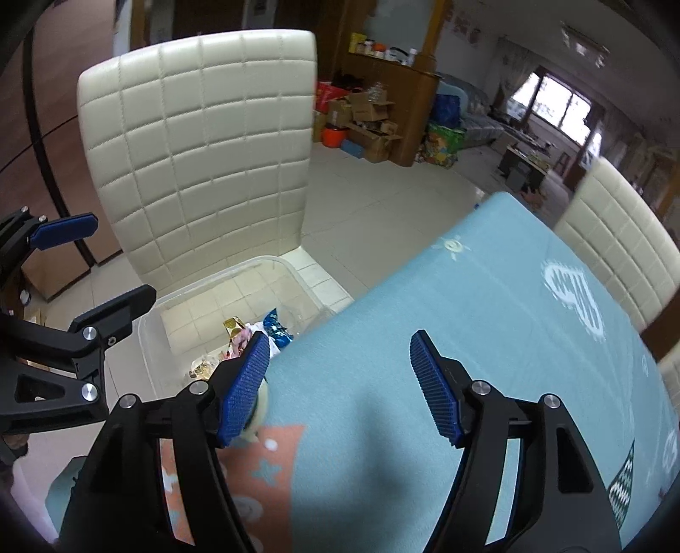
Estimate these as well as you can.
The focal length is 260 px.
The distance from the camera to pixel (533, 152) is 2248 mm.
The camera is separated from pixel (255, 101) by 336 mm.
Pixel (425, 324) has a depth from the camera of 208 mm.
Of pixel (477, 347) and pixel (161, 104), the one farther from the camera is pixel (161, 104).
